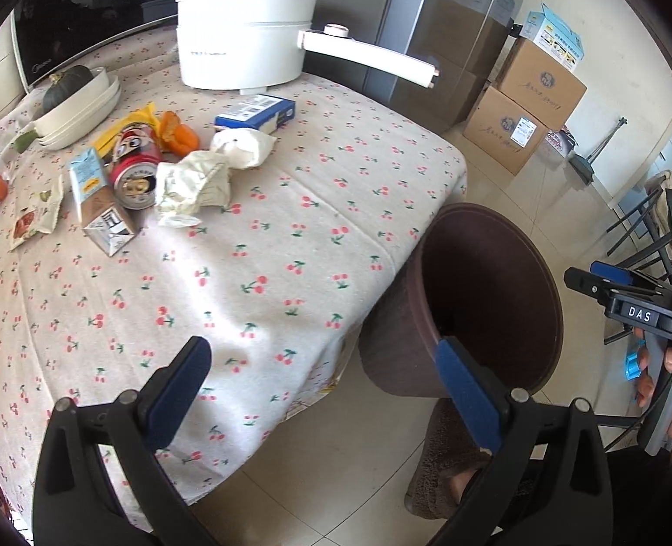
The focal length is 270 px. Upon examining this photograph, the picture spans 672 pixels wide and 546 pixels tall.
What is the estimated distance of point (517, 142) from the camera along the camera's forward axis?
87.8cm

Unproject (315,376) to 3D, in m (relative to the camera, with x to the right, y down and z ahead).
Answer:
(-0.019, 0.100, 0.244)

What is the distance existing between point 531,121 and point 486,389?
1.24 meters

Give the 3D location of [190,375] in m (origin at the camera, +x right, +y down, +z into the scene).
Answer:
(-0.053, 0.039, 0.084)

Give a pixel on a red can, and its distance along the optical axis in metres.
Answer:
(134,169), 0.158 metres

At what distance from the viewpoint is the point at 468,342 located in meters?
0.47

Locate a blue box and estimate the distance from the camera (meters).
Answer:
(256, 114), 0.252 meters

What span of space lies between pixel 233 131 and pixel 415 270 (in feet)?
0.70

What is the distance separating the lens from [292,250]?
19.9 cm

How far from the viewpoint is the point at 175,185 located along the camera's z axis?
0.522ft

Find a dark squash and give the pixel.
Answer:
[67, 86]

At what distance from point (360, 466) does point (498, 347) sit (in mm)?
328

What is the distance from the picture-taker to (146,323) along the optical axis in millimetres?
160

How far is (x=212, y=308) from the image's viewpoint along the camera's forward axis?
0.17 m

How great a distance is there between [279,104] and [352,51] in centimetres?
14.7

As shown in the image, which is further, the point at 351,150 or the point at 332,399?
the point at 332,399

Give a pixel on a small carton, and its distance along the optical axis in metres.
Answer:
(99,199), 0.143 metres

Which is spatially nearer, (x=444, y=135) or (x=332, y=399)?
(x=332, y=399)

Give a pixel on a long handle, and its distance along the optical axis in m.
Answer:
(377, 56), 0.286 m

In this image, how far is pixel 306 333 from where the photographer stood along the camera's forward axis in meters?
0.17

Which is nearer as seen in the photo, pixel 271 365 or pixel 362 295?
pixel 271 365

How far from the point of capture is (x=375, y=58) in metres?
0.29
